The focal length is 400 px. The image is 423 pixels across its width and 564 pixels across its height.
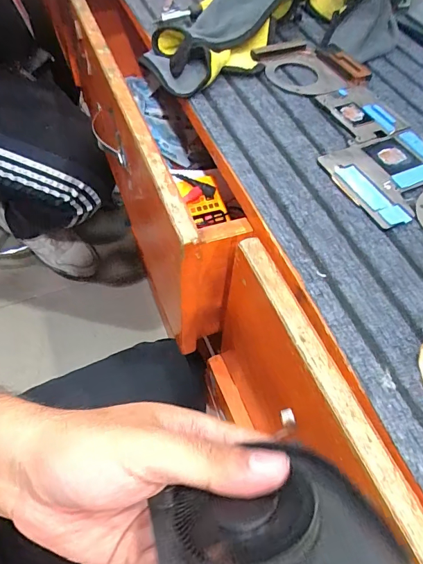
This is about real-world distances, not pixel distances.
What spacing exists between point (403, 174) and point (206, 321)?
9.80 inches

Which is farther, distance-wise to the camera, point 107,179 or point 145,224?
point 145,224

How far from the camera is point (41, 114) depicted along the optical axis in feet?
2.15

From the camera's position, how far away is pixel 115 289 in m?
1.18

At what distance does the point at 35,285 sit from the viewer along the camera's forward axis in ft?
3.89

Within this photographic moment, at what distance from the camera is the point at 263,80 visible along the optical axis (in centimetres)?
44.3

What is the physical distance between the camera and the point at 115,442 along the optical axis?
6.85 inches

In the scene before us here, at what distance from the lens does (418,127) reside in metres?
0.41

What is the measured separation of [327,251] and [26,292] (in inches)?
42.19

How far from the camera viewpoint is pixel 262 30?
463 mm

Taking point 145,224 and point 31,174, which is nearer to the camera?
point 31,174

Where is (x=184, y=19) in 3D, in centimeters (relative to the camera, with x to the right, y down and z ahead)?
(-3.4, -33.2, 50.3)

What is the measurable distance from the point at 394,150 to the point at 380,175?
0.04 m

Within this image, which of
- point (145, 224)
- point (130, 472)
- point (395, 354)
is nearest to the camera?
point (130, 472)

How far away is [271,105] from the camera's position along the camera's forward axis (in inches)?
16.43

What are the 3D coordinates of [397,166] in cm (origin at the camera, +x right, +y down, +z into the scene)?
(17.0, -10.5, 35.9)

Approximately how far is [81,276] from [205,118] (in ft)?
2.89

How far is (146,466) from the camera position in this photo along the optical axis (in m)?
0.17

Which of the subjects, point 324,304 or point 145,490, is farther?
point 324,304

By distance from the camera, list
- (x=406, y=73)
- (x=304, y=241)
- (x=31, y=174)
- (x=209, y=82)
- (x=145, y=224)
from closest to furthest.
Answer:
1. (x=304, y=241)
2. (x=209, y=82)
3. (x=406, y=73)
4. (x=31, y=174)
5. (x=145, y=224)

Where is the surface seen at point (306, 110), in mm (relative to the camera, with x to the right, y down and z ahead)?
(99, -179, 414)

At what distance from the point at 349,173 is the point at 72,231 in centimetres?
101.2

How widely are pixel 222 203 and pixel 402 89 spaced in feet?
0.80
